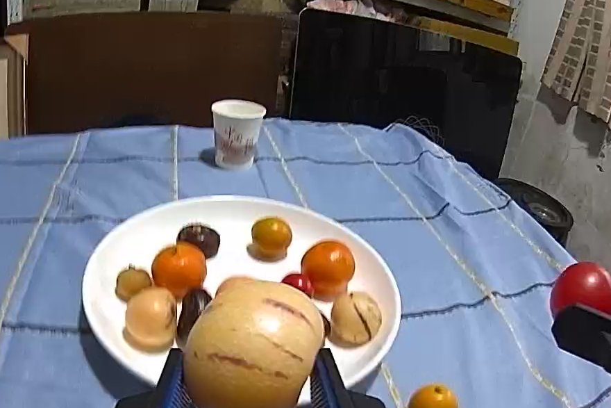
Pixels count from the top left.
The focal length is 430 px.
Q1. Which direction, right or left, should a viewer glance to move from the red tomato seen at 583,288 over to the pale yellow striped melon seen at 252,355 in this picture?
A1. Left.

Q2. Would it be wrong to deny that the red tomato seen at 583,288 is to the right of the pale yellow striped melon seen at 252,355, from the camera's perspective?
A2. Yes.

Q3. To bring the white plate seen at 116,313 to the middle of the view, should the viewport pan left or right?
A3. Left.

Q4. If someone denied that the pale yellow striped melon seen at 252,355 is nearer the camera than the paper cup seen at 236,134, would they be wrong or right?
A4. Wrong.

